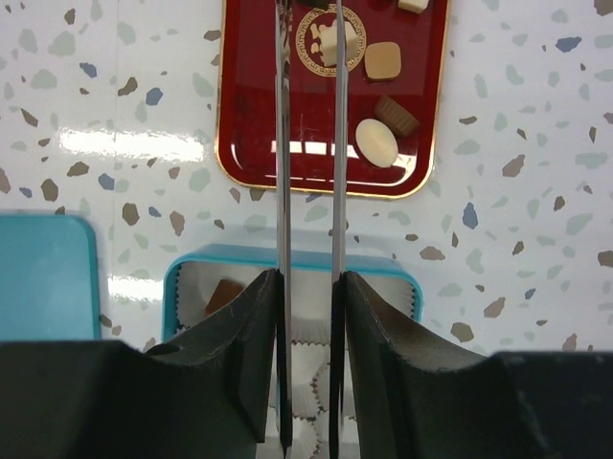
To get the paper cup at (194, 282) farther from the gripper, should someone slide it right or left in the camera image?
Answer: Left
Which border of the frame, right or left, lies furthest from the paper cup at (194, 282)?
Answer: Right
